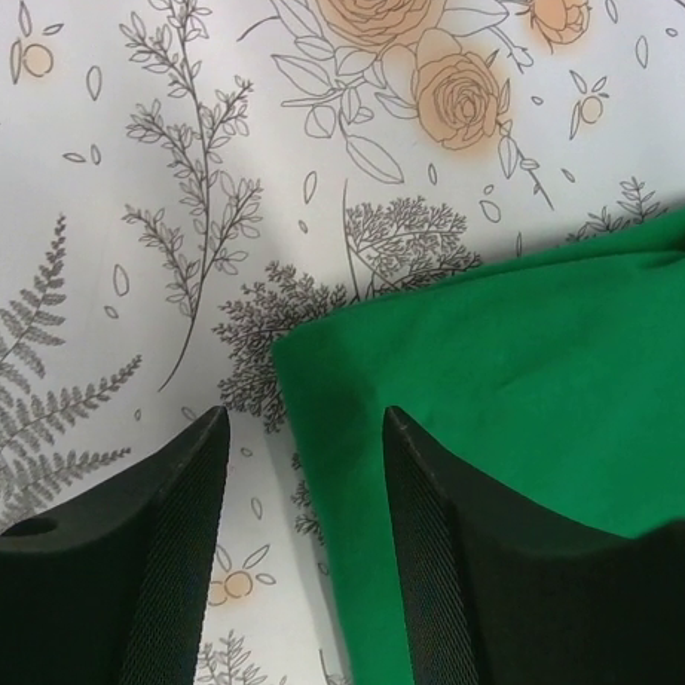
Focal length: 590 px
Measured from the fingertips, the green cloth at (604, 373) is 9.0 cm away.
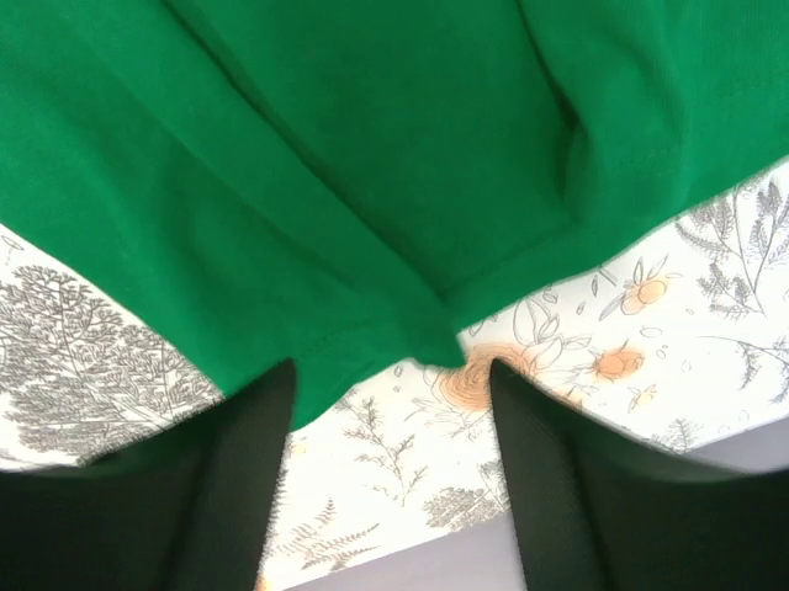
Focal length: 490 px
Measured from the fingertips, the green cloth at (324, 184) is 5.7 cm away.
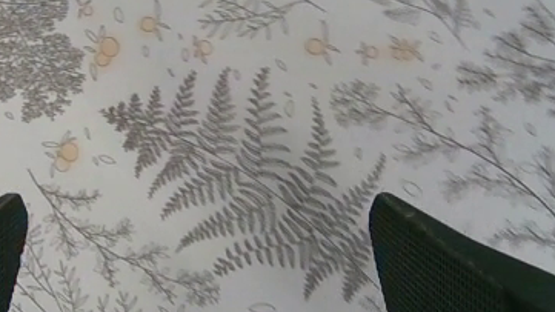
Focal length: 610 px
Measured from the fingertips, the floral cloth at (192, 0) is 19.0 cm away.
